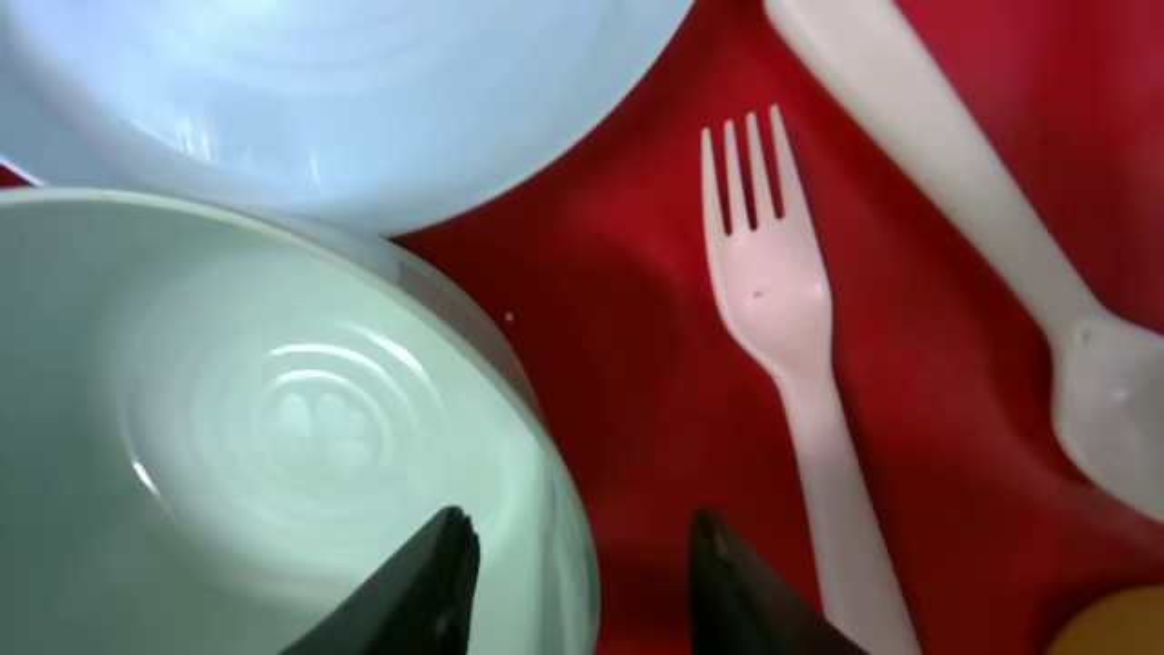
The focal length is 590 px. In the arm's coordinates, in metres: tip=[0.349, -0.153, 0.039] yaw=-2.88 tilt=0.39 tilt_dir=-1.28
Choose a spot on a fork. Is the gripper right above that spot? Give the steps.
Fork: pixel (770, 281)
Where the gripper would land: (581, 460)
Offset right in the image: about 0.041 m
Offset up in the image: about 0.043 m
Image right, in the arm's axes = (cos(yaw), sin(yaw)) = (cos(-2.88), sin(-2.88)) = (-0.966, -0.259)
Image up, in the arm's axes = (-sin(yaw), cos(yaw)) = (0.259, -0.966)
Move = offset right * image right + offset up * image up = 0.041 * (-0.966, -0.259) + 0.043 * (0.259, -0.966) = (-0.028, -0.052) m
Goal = tip + move = (0.349, -0.153) + (-0.028, -0.052) = (0.321, -0.205) m
Length of the move = sqrt((-0.028)^2 + (-0.052)^2) = 0.059 m
Lined up (within 0.02 m)? 0.059 >= 0.02, so no
